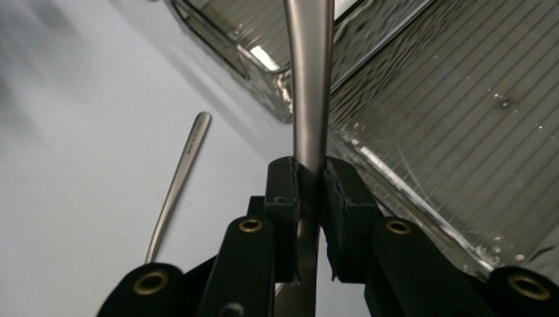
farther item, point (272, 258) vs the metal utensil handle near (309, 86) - The metal utensil handle near (309, 86)
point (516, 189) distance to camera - 197 mm
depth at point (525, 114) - 210 mm
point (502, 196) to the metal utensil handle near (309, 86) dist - 190 mm
